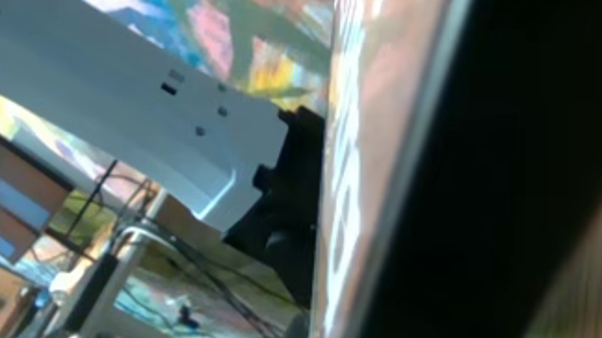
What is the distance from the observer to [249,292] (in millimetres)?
1618

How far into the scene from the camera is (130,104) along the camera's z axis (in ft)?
0.951

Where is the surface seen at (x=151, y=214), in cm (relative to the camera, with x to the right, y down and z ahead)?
(-36.8, 11.0, 151.4)

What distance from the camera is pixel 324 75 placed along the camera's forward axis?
3.706ft

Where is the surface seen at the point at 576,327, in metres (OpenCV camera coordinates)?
(0.145, 0.083, 0.314)

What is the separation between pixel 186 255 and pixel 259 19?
0.638m

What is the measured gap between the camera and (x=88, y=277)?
1474 millimetres

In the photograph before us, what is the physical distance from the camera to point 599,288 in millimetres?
315

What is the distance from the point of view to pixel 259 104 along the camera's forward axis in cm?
32.0

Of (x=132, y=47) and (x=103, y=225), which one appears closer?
(x=132, y=47)

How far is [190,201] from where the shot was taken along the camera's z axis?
1.031 ft

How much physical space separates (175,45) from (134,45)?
953mm

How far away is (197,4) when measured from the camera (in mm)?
1101

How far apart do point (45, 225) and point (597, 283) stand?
5.575ft

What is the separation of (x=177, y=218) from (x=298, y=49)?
2.212ft

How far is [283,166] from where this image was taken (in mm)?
311

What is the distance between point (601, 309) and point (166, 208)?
1.329m

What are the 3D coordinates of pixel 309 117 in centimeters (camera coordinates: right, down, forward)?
(0.5, -2.8, 32.8)
